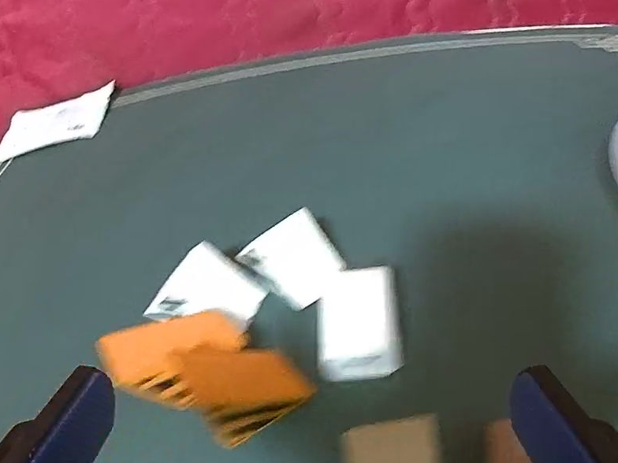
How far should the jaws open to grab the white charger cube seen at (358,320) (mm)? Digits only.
32
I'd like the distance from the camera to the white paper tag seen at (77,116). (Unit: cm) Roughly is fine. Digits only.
47
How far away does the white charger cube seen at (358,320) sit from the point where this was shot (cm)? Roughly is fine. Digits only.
20
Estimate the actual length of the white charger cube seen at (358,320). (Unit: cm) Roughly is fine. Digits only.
5
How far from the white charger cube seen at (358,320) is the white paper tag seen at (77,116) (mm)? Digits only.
418
